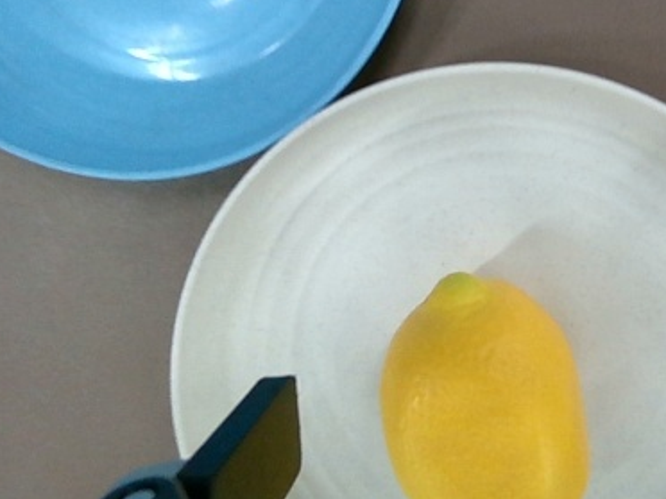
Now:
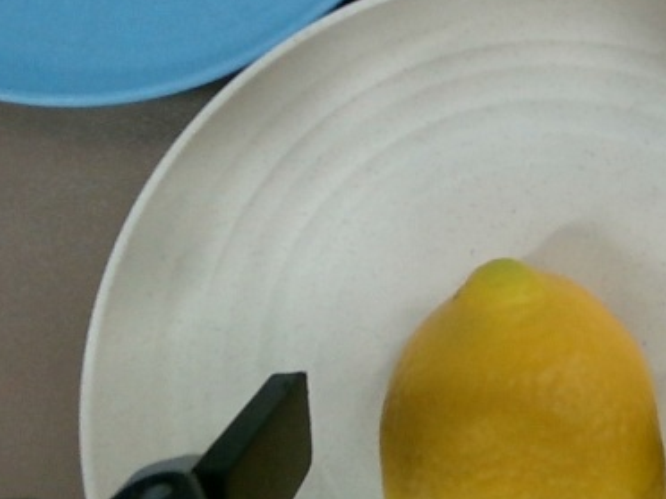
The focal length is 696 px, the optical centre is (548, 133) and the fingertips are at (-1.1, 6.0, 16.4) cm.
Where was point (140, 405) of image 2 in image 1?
[211, 385]
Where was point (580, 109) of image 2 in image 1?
[514, 158]
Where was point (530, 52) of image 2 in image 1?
[476, 118]
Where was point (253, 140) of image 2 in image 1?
[279, 193]
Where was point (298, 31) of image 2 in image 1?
[306, 119]
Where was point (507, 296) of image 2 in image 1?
[459, 298]
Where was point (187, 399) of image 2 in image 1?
[242, 380]
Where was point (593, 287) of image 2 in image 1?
[529, 286]
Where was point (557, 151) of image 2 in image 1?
[500, 187]
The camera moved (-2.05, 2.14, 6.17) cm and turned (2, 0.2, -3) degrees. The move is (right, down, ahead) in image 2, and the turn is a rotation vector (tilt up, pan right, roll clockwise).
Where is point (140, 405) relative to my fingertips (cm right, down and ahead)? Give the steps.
In image 1: (211, 385)
Lens distortion: small
Without the rotation = (211, 385) rotated by (-2, -0.2, 3) degrees = (190, 395)
Disparity in x = 190 - 140 = 50 px
Pixels from centre = 190 - 548 = -358 px
Depth = (focal length * move right - pixels from centre * move ahead) / disparity = (696 * (-2.05) - (-358) * 6.17) / 50 = (-1426.8 - (-2208.86)) / 50 = 782.06 / 50 = 15.6 cm
Right of the camera ~ -9.3 cm
Down from the camera ~ 6.2 cm
From the fingertips = (right, down, depth) - fingertips = (-9.3, 6.2, 15.6) - (-1.1, 6.0, 16.4) = (-8.2, 0.2, -0.8) cm
Would closing now pinch that exact spot? no
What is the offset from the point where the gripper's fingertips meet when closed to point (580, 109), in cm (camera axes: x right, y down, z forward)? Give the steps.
In image 1: (514, 158)
Lens distortion: small
Without the rotation = (514, 158) rotated by (-2, -0.2, 3) degrees = (510, 180)
Disparity in y = 180 - 109 = 71 px
Pixels from centre = 180 - 133 = 47 px
Depth = (focal length * move down - pixels from centre * move ahead) / disparity = (696 * 2.14 - 47 * 6.17) / 71 = (1489.44 - 289.99) / 71 = 1199.45 / 71 = 16.9 cm
Right of the camera = (x - centre x) * depth / focal length = (580 - 548) * 16.9 / 696 = 0.8 cm
Down from the camera = (y - centre y) * depth / focal length = (109 - 133) * 16.9 / 696 = -0.6 cm
From the fingertips = (right, down, depth) - fingertips = (0.8, -0.6, 16.9) - (-1.1, 6.0, 16.4) = (1.9, -6.6, 0.5) cm
Would closing now pinch that exact spot? no
